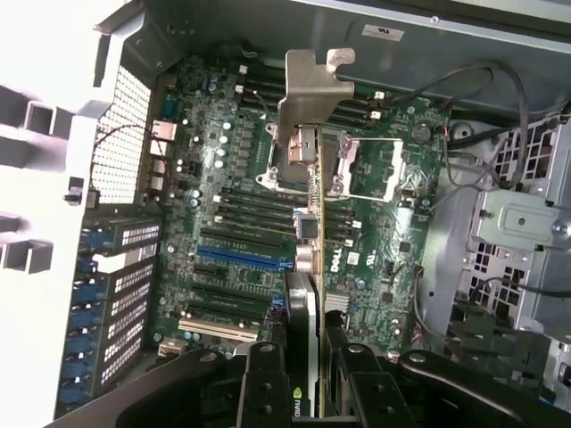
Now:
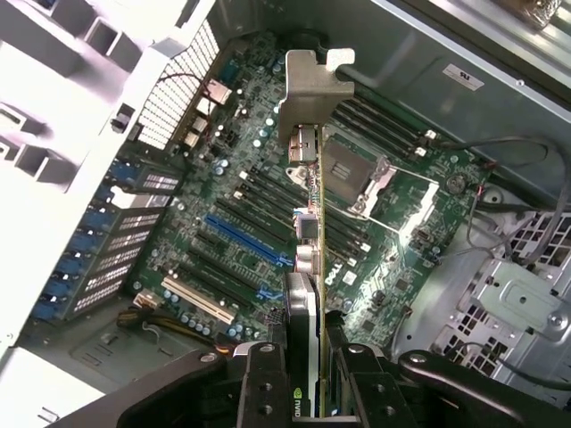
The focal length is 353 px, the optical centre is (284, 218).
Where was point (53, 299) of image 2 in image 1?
[77, 379]
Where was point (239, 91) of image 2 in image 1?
[185, 121]
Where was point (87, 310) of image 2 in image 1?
[116, 377]
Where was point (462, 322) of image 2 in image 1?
[476, 261]
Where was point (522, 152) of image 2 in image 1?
[470, 80]
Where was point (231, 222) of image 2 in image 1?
[222, 246]
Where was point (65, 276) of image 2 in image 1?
[80, 355]
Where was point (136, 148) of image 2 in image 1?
[101, 212]
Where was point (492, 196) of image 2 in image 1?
[461, 131]
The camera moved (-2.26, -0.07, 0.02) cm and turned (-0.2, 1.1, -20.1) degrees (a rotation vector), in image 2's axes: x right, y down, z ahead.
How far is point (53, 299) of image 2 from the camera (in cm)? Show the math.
Match in image 1: (77, 379)
Lens distortion: small
Corrected for the turn = (77, 379) rotated by (0.2, -1.1, 20.1) degrees = (25, 297)
Shift in x = 25 − 53 = -28 px
Pixels from centre = 25 − 284 = -259 px
Depth = (focal length × move right − pixels from centre × move ahead) / shift = (353 × (-2.26) − (-259) × 0.02) / (-28) = (-797.78 − (-5.18)) / (-28) = -792.6 / (-28) = 28.3 cm
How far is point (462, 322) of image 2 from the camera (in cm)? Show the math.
Match in image 1: (476, 261)
Lens distortion: small
Corrected for the turn = (476, 261) rotated by (0.2, -1.1, 20.1) degrees = (441, 321)
Shift in x = 441 − 462 = -21 px
Pixels from centre = 441 − 284 = 157 px
Depth = (focal length × move right − pixels from centre × move ahead) / shift = (353 × (-2.26) − 157 × 0.02) / (-21) = (-797.78 − 3.14) / (-21) = -800.92 / (-21) = 38.1 cm
